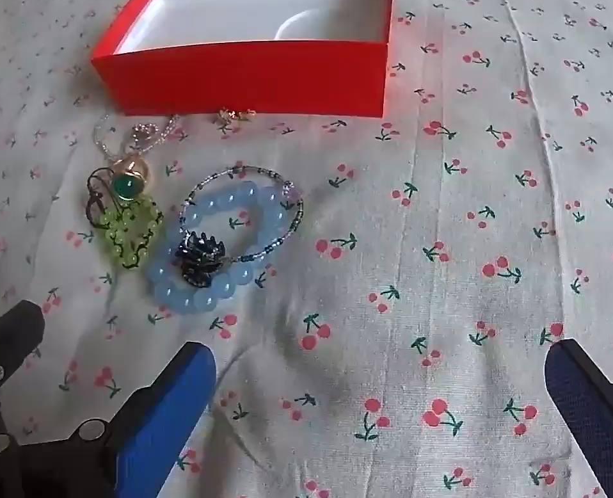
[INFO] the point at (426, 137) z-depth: 20.1 cm.
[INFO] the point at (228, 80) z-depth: 20.0 cm.
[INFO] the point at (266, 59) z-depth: 18.2 cm.
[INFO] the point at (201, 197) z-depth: 20.5 cm.
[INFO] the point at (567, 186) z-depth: 17.9 cm.
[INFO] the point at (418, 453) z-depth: 13.8 cm.
